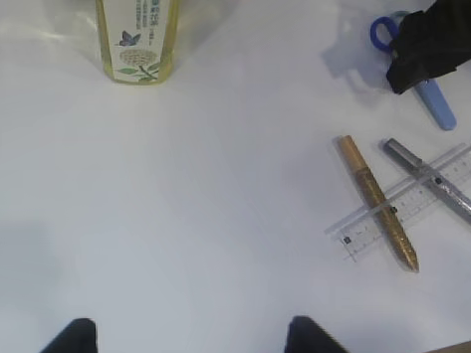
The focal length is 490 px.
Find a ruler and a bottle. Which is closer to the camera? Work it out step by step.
Ruler: pixel (357, 233), depth ≈ 42.0 cm
Bottle: pixel (136, 29), depth ≈ 34.3 cm
Comparison: 34.3 < 42.0
Closer: bottle
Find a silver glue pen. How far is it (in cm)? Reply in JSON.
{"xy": [442, 188], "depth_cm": 42.6}
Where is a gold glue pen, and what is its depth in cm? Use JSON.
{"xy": [371, 191], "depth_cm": 42.0}
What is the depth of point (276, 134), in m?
0.432
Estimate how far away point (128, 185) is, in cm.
40.9
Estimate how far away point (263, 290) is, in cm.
40.2
